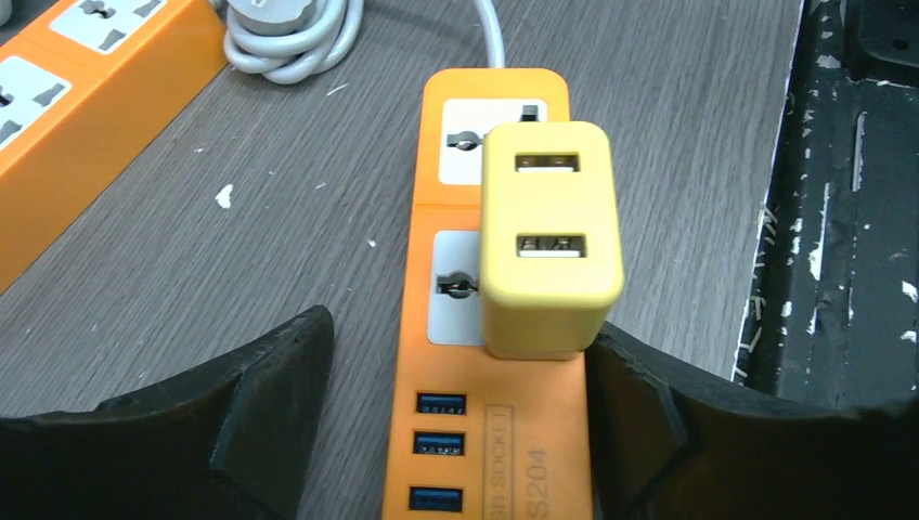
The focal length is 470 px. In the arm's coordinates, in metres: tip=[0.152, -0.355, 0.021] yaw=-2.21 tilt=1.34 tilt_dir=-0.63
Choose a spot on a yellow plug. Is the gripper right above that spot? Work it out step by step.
Yellow plug: pixel (549, 271)
Going straight down, the gripper lands at: (451, 319)
Offset right in the image ≈ 0.022 m
Offset up in the image ≈ -0.016 m (measured in the arm's xy plane; from this camera angle, the point appears above the landing spot)
Image right, in the arm's axes = (cos(yaw), sin(yaw)) = (cos(-2.21), sin(-2.21)) = (-0.597, -0.803)
Image up, in the arm's axes = (-sin(yaw), cos(yaw)) = (0.803, -0.597)
Move = offset right × image right + offset up × image up = 0.022 × (-0.597, -0.803) + (-0.016) × (0.803, -0.597) = (-0.026, -0.008) m
Goal = tip + move = (0.152, -0.355) + (-0.026, -0.008) = (0.126, -0.363) m
Length of the move = √((-0.026)² + (-0.008)²) = 0.027 m
Lined up (within 0.02 m)? 0.027 ≥ 0.02, so no
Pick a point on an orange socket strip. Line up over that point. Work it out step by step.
Orange socket strip: pixel (489, 455)
Going straight down, the gripper lands at: (451, 319)
Offset right in the image ≈ 0.010 m
Offset up in the image ≈ -0.042 m
Image right, in the arm's axes = (cos(yaw), sin(yaw)) = (cos(-2.21), sin(-2.21)) = (-0.597, -0.803)
Image up, in the arm's axes = (-sin(yaw), cos(yaw)) = (0.803, -0.597)
Move = offset right × image right + offset up × image up = 0.010 × (-0.597, -0.803) + (-0.042) × (0.803, -0.597) = (-0.040, 0.017) m
Goal = tip + move = (0.152, -0.355) + (-0.040, 0.017) = (0.112, -0.338) m
Length of the move = √((-0.040)² + 0.017²) = 0.043 m
Lined up before moving (within 0.02 m)? 0.043 ≥ 0.02, so no
